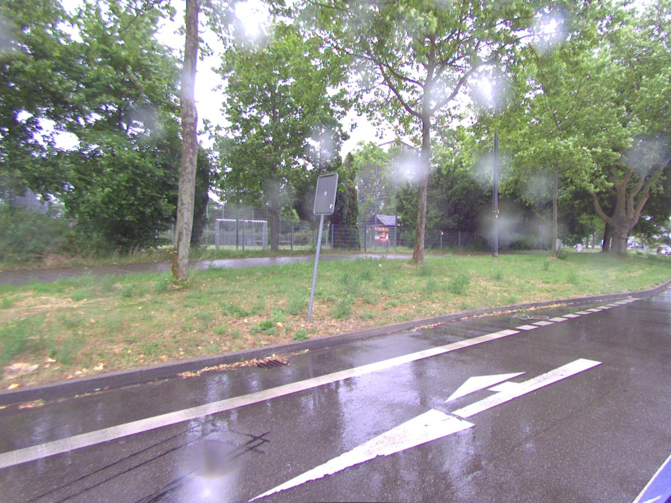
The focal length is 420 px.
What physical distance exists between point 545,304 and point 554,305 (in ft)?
0.69

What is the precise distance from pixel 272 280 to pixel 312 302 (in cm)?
293

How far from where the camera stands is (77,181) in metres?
13.9

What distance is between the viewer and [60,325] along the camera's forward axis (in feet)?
18.6

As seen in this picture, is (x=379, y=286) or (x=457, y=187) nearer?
(x=379, y=286)

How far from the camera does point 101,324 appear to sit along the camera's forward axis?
5937 millimetres

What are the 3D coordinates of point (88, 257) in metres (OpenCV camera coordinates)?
(-7.79, 0.19, 13.61)

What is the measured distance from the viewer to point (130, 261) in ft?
46.3

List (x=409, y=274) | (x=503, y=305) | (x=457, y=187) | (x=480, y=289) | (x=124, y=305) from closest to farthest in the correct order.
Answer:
1. (x=124, y=305)
2. (x=503, y=305)
3. (x=480, y=289)
4. (x=409, y=274)
5. (x=457, y=187)

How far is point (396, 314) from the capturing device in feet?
26.8

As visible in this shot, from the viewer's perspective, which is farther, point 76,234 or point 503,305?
point 76,234

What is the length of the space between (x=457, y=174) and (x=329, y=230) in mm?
10979

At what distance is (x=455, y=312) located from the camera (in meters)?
8.74

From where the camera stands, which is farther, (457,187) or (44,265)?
(457,187)

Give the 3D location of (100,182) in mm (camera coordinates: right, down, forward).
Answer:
(-7549, -2131, 13788)

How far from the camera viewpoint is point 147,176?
14.5 m

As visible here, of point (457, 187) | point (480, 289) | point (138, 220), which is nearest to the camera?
point (480, 289)

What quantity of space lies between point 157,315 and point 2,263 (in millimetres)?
8270

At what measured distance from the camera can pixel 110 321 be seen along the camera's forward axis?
585 cm

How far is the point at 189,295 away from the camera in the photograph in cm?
786

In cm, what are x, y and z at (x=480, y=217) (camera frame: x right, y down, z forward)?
(1105, -248, 3104)

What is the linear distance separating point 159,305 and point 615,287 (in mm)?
13449

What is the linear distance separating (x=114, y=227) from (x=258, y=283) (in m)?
8.92
